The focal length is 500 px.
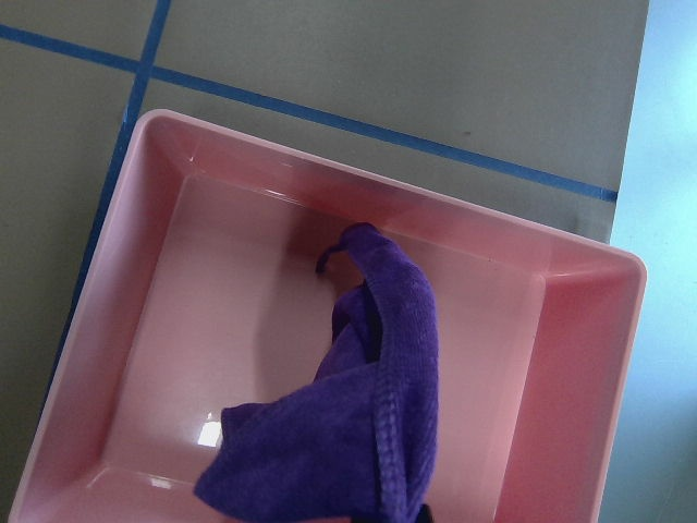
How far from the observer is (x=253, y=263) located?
38.3cm

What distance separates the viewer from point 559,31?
44.0 centimetres

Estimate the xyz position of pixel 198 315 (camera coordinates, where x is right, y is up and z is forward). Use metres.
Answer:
(-0.112, -0.041, 0.375)

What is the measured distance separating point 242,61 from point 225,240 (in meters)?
0.143

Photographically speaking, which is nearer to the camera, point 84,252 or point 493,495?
point 84,252

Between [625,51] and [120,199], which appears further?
[625,51]

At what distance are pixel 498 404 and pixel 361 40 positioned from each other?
0.316 meters

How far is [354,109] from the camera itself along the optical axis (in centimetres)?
40.8

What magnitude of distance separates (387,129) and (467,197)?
87mm

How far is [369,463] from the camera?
0.594 ft

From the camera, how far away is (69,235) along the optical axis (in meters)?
0.370

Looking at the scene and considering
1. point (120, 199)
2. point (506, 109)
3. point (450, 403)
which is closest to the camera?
point (120, 199)

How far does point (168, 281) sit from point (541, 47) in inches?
14.45

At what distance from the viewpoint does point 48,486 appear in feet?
0.953

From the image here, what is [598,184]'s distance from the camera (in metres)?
0.435

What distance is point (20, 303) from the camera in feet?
1.189

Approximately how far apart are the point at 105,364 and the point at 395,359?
216 millimetres

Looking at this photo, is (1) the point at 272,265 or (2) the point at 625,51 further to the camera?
(2) the point at 625,51

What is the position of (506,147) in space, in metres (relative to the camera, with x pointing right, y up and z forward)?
(0.133, 0.095, 0.425)

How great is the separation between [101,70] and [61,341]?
0.205 metres

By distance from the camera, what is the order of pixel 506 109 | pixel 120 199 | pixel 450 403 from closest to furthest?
pixel 120 199, pixel 450 403, pixel 506 109

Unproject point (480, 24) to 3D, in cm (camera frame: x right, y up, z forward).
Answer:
(11.2, 20.1, 42.9)

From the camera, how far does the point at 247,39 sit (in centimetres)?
40.0
